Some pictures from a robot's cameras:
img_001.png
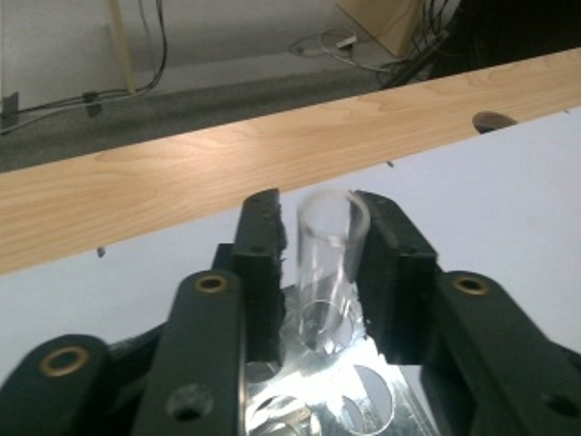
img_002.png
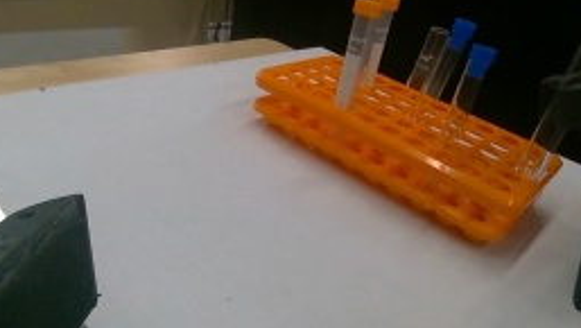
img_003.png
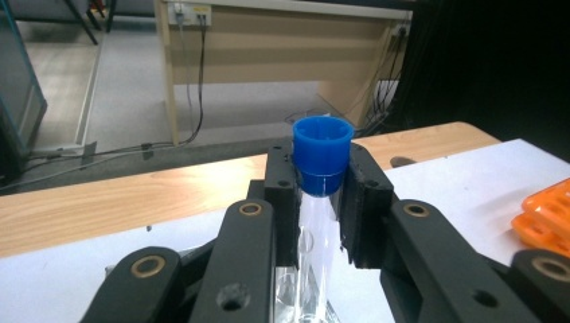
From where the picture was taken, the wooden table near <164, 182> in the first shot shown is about 27.9 centimeters away.
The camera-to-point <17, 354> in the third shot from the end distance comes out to 17.6 centimeters.
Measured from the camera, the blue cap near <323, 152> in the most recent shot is 9.0 centimeters away.
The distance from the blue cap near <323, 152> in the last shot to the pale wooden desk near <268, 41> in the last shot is 145.2 centimeters.
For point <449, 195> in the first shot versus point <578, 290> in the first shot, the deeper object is point <449, 195> in the first shot.
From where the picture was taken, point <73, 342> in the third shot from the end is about 5.9 centimeters away.
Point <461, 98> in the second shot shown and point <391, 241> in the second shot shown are 11.1 centimeters apart.
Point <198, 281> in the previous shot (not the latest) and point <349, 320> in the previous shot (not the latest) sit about 8.8 centimeters from each other.
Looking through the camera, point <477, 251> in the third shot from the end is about 24.8 centimeters away.
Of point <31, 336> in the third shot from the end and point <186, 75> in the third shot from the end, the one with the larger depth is point <186, 75> in the third shot from the end.
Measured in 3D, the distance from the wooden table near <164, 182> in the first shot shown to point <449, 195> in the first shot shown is 20.0 centimeters.
